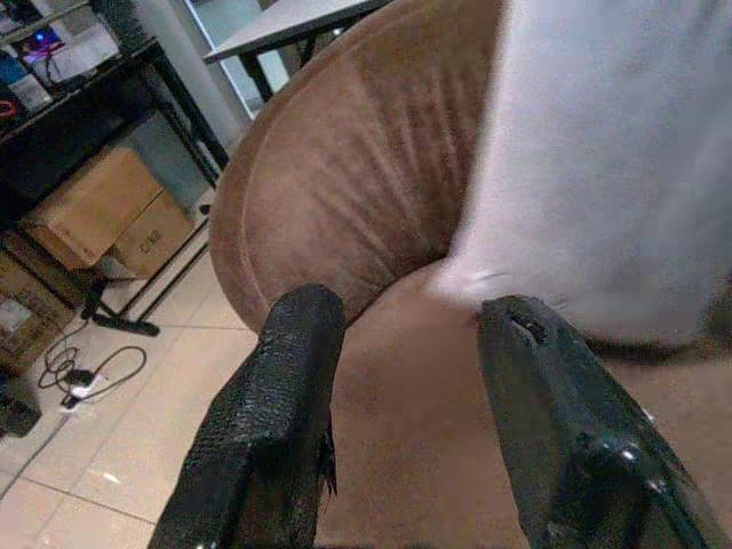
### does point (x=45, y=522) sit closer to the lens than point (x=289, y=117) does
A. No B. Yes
A

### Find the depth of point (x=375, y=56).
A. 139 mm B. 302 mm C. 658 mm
C

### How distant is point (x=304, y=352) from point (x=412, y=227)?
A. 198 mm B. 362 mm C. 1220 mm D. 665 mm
D

